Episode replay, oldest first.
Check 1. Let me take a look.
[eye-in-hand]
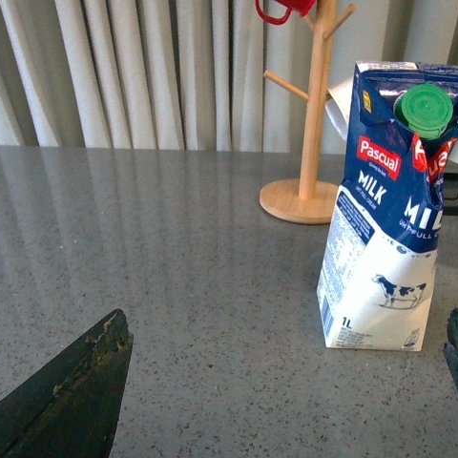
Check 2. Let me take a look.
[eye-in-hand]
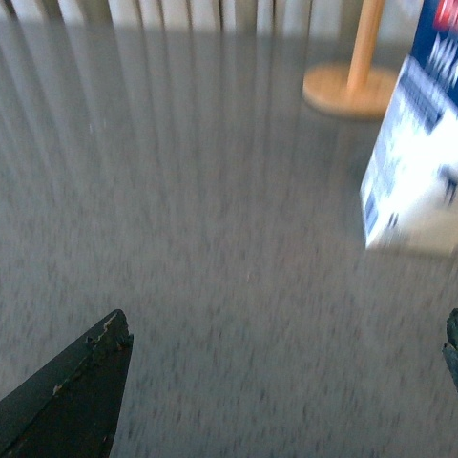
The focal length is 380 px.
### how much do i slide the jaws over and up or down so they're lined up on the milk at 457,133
0.100 m to the right, 0.017 m up.

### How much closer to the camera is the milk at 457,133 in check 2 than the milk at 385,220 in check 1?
0.043 m.

